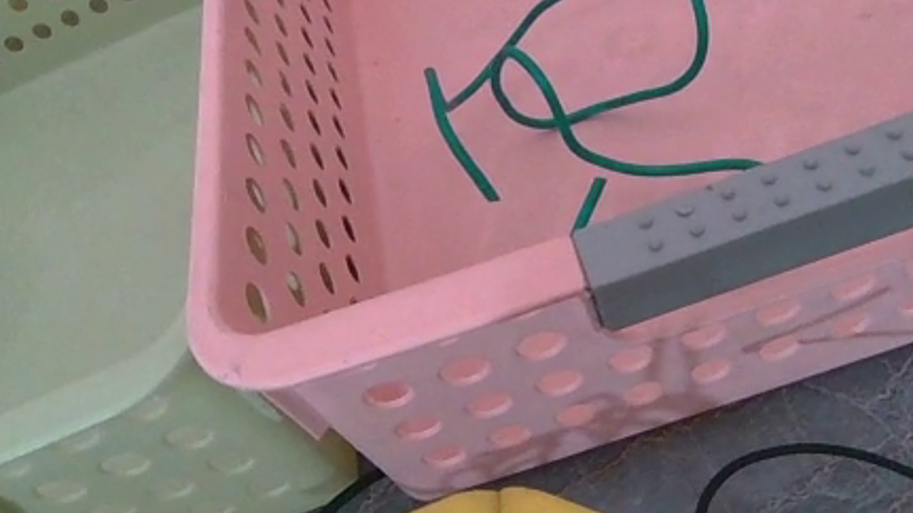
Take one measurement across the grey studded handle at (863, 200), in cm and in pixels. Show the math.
True span: about 1.6 cm
Edge pixels: (842, 139), (877, 239)
Span in the image = sqrt((877 - 842)^2 + (239 - 139)^2) = 106 px
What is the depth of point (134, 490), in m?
0.170
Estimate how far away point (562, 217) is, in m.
0.237
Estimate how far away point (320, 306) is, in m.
0.185
